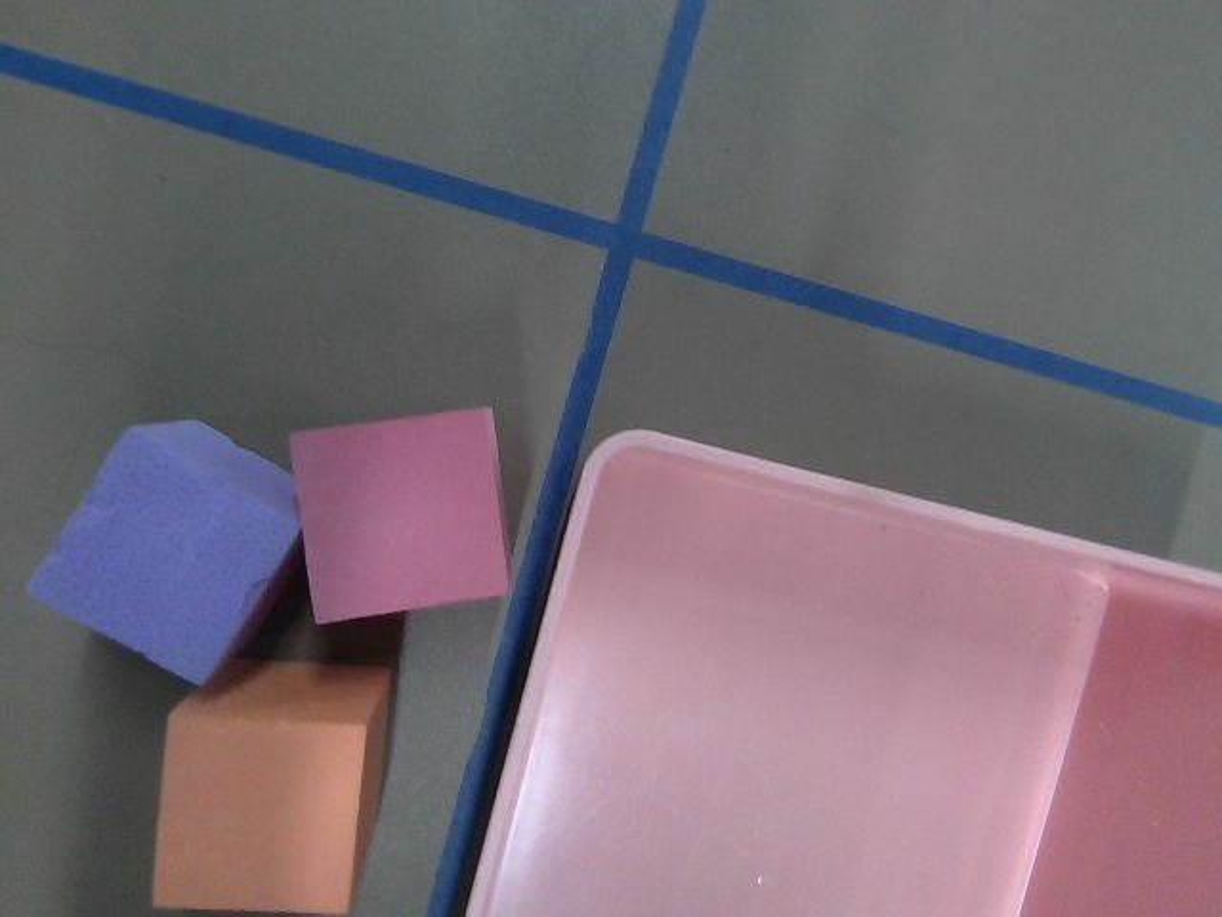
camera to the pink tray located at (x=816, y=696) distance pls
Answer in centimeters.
Measured from the camera, the pink tray located at (x=816, y=696) is 34.5 centimeters away.

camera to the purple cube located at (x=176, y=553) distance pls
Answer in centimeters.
Measured from the camera, the purple cube located at (x=176, y=553) is 25.8 centimeters away.

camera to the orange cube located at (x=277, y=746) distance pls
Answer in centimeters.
Measured from the camera, the orange cube located at (x=277, y=746) is 26.6 centimeters away.

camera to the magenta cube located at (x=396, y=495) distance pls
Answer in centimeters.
Measured from the camera, the magenta cube located at (x=396, y=495) is 26.1 centimeters away.

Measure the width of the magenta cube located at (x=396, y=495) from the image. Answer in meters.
The estimated width of the magenta cube located at (x=396, y=495) is 0.059 meters.

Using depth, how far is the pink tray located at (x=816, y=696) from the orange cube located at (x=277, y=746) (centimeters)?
The pink tray located at (x=816, y=696) and the orange cube located at (x=277, y=746) sit about 19.7 centimeters from each other.

